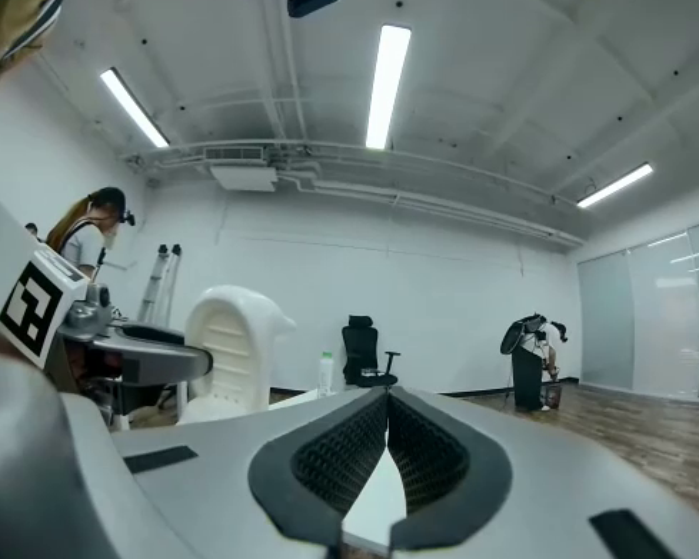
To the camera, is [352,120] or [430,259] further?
[430,259]

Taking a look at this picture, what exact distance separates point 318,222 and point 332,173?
755 millimetres

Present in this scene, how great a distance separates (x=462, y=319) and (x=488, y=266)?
102.7 centimetres

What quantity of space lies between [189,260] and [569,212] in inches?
264.97

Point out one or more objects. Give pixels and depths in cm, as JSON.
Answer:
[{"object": "soap dish", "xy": [232, 345], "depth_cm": 18.8}]

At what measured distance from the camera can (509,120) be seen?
1.853 metres

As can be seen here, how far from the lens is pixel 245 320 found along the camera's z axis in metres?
0.184

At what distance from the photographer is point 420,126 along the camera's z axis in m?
2.533

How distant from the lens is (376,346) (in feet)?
9.008

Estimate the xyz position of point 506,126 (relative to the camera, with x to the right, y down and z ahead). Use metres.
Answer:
(1.912, -1.991, 1.924)

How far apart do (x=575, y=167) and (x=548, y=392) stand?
11.322 feet

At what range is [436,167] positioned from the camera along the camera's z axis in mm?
2677

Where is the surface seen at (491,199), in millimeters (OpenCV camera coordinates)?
(2370, -1397, 3033)

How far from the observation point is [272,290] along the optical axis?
2.955 metres

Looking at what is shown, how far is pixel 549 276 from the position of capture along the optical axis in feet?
9.830

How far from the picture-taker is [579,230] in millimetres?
2691

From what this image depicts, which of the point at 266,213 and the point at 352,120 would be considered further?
the point at 266,213
